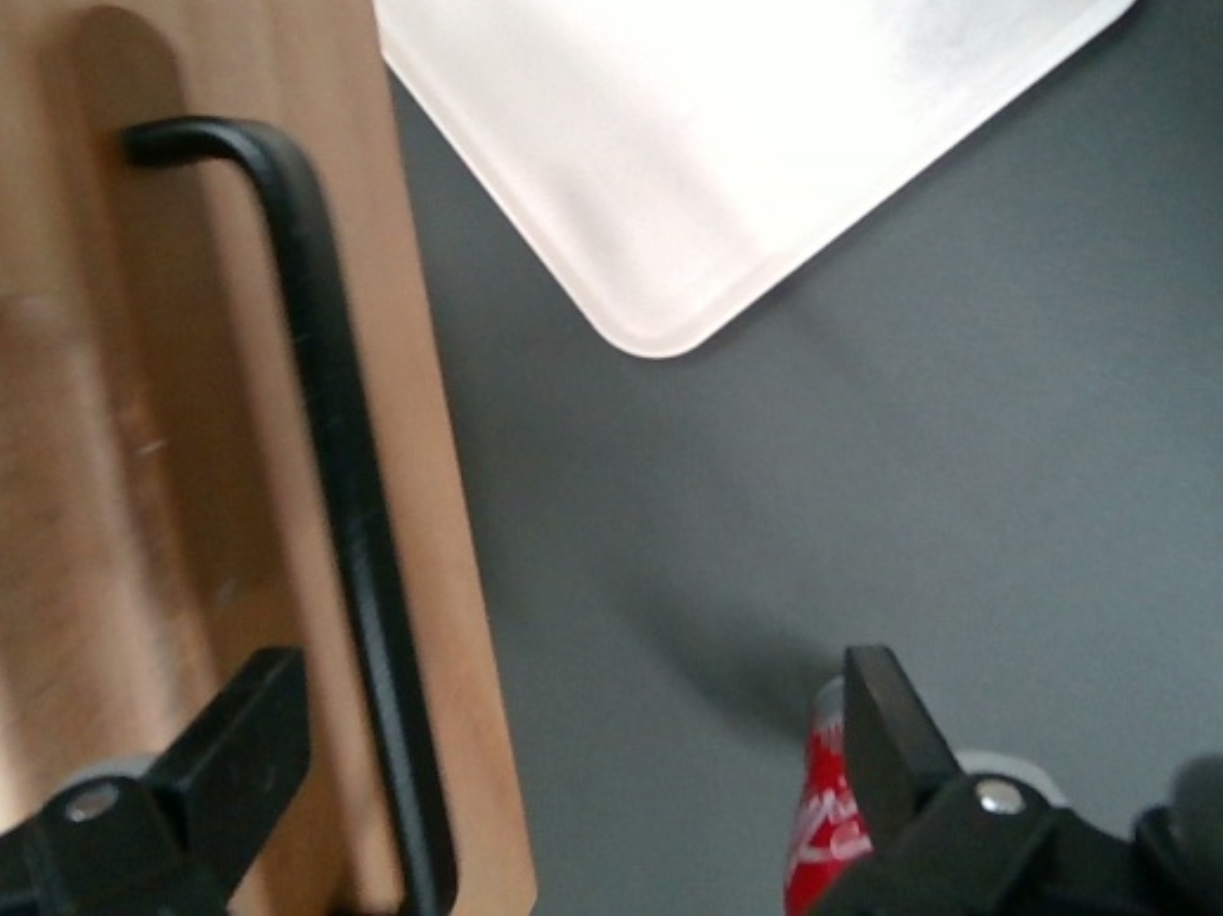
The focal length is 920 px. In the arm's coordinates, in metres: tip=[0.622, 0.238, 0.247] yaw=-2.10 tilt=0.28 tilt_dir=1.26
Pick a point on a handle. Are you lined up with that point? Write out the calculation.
Handle: at (332, 422)
Going straight down, the gripper lands at: (762, 362)
Error right in the image: about -0.041 m
Error up in the image: about 0.040 m, after correcting for the viewing angle (in raw pixels, the point is below the landing spot)
Image right, in the arm's axes = (cos(yaw), sin(yaw)) = (cos(-2.10), sin(-2.10)) = (-0.505, -0.863)
Image up, in the arm's axes = (-sin(yaw), cos(yaw)) = (0.863, -0.505)
Move = error right * image right + error up * image up = -0.041 * (-0.505, -0.863) + 0.040 * (0.863, -0.505) = (0.055, 0.015) m
New position = tip + move = (0.622, 0.238) + (0.055, 0.015) = (0.677, 0.253) m
Distance to move = sqrt(0.055^2 + 0.015^2) = 0.057 m
Lined up (within 0.02 m)? 0.057 >= 0.02, so no
